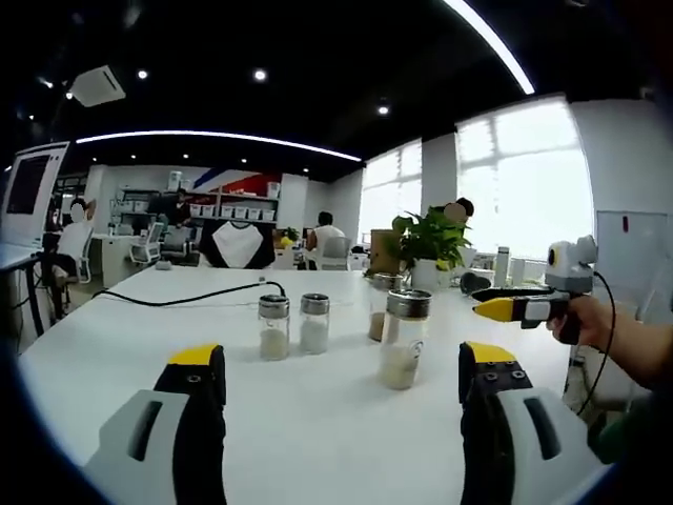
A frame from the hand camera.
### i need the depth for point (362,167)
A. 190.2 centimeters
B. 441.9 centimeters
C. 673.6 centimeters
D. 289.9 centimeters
B

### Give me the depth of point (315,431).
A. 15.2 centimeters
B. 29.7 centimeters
A

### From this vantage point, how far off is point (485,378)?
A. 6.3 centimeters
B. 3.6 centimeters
A

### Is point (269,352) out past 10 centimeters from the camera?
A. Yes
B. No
A

